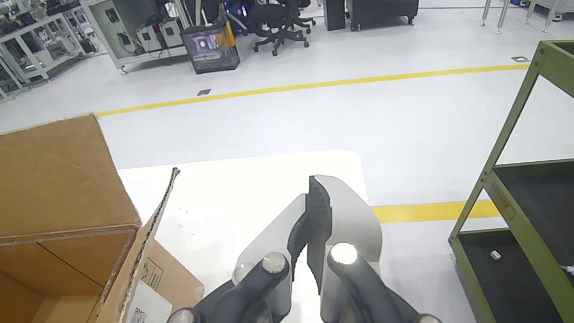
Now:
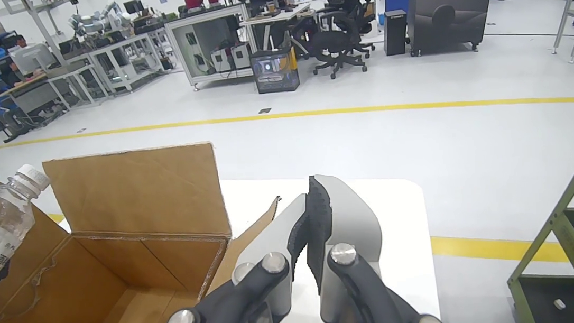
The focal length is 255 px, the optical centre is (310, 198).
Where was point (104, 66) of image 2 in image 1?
[14, 54]
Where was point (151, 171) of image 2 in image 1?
[30, 157]
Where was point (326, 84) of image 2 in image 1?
[268, 61]
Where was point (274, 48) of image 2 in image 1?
[207, 23]
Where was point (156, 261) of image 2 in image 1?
[64, 264]
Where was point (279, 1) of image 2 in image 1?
out of view
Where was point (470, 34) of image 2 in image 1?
[405, 8]
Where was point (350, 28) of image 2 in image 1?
[287, 1]
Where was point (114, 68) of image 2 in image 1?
[27, 56]
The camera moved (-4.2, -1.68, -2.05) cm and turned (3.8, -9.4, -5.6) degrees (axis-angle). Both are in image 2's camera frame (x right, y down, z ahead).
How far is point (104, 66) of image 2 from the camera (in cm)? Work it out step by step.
Same point in image 1: (14, 54)
Lens distortion: too large to triangulate
Estimated depth ≈ 426.7 cm
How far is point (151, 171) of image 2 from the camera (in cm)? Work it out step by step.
Same point in image 1: (30, 157)
Lens distortion: too large to triangulate
Estimated depth ≈ 31.5 cm
